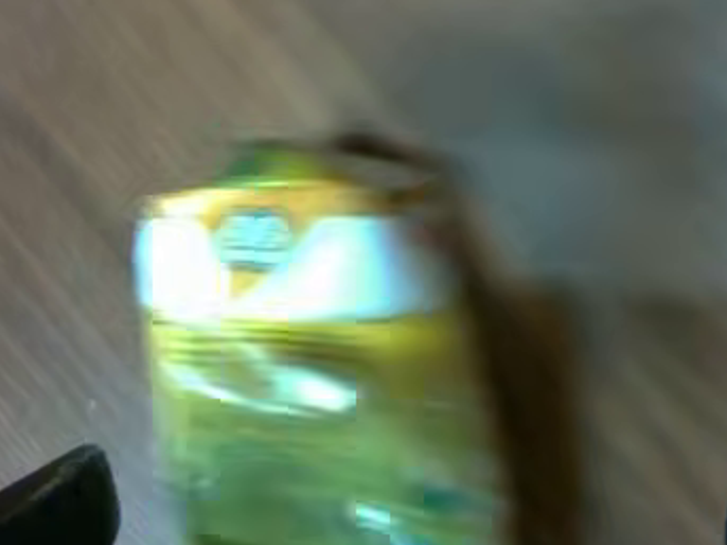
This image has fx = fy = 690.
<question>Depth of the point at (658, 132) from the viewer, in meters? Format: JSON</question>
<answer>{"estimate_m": 0.134}</answer>
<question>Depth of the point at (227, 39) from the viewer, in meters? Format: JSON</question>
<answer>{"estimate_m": 0.162}</answer>
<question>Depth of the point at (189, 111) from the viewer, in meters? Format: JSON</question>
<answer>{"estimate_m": 0.168}</answer>
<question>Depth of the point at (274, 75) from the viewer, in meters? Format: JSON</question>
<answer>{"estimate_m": 0.159}</answer>
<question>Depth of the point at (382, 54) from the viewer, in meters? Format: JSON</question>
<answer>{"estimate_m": 0.150}</answer>
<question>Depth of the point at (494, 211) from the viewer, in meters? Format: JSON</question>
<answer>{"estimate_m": 0.148}</answer>
